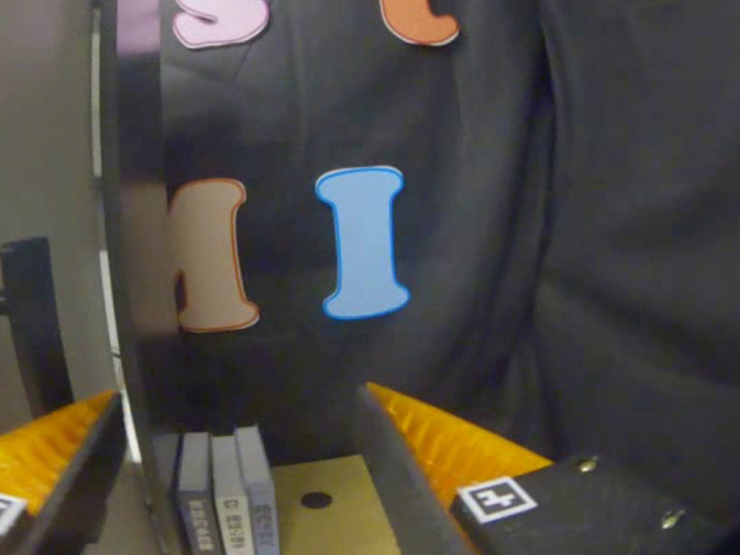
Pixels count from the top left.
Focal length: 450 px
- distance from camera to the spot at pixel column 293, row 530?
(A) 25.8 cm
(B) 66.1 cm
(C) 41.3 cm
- (B) 66.1 cm
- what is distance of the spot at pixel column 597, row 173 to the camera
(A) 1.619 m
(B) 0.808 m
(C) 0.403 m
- (B) 0.808 m
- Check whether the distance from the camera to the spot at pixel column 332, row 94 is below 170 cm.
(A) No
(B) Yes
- (B) Yes
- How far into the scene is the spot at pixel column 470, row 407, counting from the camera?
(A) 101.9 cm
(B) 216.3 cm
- (A) 101.9 cm
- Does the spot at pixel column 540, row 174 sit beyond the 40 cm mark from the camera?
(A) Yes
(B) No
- (A) Yes
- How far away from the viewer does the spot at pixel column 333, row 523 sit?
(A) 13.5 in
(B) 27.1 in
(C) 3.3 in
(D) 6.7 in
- (B) 27.1 in
